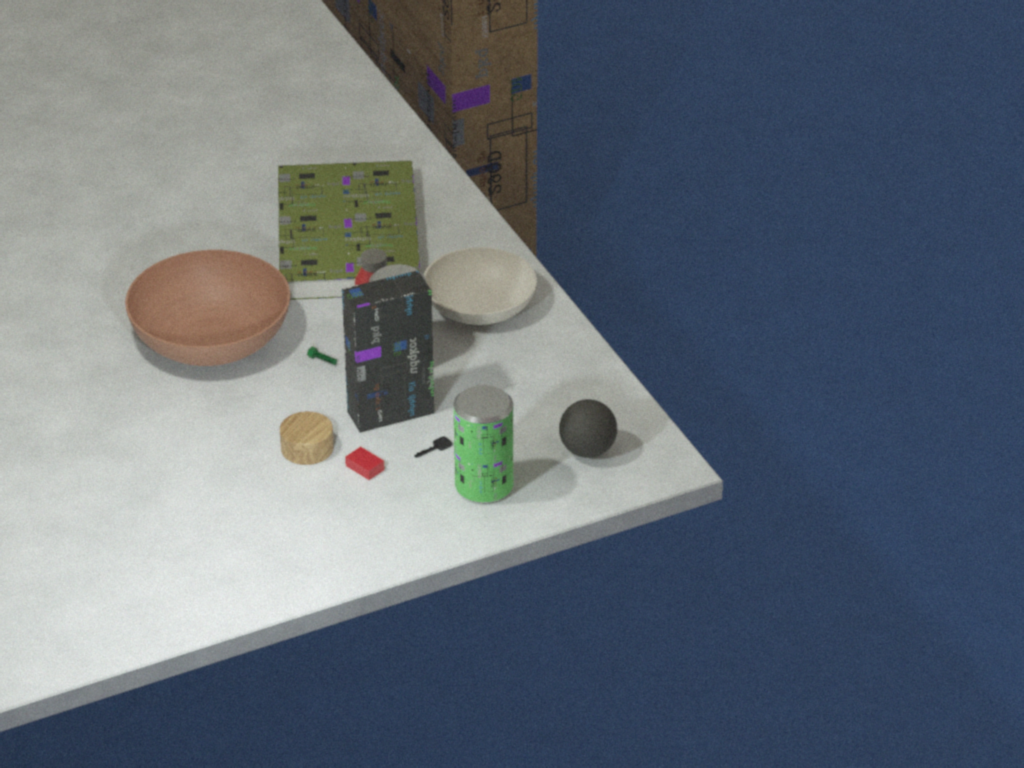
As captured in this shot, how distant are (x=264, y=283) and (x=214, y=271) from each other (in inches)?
2.63

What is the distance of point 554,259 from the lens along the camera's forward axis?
17.528 feet

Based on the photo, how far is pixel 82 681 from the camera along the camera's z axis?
314.7cm

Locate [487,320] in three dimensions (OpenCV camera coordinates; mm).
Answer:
(-29, -75, 3591)

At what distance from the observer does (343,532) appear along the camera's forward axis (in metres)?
3.331

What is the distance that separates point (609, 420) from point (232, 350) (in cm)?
45.3

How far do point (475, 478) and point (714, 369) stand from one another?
179.6 centimetres

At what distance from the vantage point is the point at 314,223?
3746 mm

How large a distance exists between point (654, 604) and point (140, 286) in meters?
1.306

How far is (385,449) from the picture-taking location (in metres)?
3.444

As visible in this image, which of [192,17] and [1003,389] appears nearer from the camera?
[192,17]

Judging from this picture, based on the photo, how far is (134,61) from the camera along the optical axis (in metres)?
4.093

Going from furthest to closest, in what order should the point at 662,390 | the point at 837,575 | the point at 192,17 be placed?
the point at 662,390 → the point at 837,575 → the point at 192,17

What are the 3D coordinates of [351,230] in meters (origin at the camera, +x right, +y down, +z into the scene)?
(-0.198, -0.189, 3.734)

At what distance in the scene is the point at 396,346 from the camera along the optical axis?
11.195 feet

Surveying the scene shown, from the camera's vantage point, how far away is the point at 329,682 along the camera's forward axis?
14.767ft

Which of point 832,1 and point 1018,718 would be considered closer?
point 1018,718
